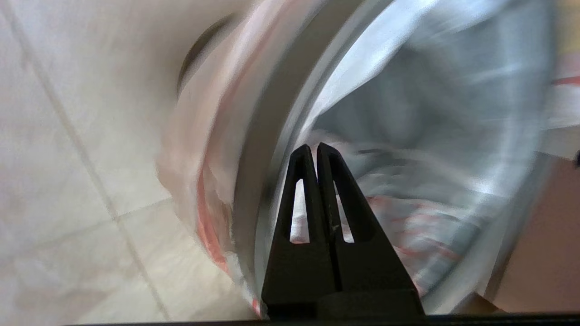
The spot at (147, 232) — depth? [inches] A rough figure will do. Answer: 16 inches
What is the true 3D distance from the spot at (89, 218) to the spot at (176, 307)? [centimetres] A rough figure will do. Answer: 22 centimetres
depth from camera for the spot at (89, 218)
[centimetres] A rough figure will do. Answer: 37 centimetres
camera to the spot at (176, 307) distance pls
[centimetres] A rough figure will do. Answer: 48 centimetres
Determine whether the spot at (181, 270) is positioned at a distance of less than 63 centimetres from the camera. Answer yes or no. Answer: Yes
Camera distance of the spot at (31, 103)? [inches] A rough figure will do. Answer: 12 inches
